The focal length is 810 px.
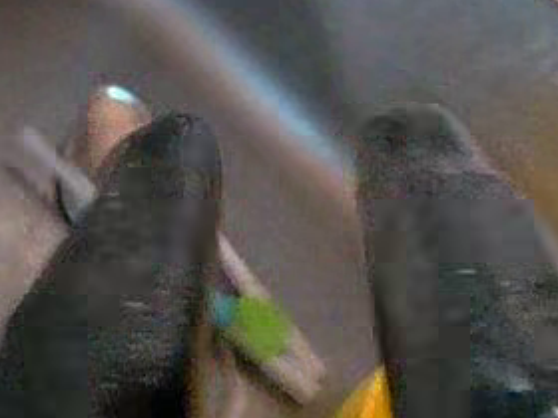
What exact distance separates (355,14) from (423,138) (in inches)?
10.44

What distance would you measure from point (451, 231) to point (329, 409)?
0.262 meters

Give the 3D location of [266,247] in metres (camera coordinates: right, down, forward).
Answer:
(-0.006, 0.016, 0.349)

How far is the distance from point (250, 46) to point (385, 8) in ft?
0.222

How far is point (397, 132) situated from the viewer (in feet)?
0.287

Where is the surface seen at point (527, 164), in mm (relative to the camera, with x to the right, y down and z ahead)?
(101, -19, 337)

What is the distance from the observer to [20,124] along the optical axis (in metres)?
0.313

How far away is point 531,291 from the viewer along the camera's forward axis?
0.211 ft

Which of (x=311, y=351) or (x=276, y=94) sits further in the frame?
(x=276, y=94)

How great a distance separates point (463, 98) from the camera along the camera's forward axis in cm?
33.6

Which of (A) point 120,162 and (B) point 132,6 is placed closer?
(A) point 120,162

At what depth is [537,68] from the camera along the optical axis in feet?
1.033

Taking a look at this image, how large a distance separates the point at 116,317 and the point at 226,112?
1.025 ft

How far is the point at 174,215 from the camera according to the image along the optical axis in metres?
0.072

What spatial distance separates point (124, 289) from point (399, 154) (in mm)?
33

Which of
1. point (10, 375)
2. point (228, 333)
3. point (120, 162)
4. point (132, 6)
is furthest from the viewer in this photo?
point (132, 6)

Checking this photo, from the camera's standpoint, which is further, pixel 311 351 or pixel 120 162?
pixel 311 351

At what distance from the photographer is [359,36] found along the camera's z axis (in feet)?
1.127

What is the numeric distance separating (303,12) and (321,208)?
89mm

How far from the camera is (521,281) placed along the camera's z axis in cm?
6.5

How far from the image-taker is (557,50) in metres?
0.307

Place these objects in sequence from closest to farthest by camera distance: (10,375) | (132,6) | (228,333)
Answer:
(10,375)
(228,333)
(132,6)

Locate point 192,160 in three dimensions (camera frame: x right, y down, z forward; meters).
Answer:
(-0.009, -0.005, 0.083)
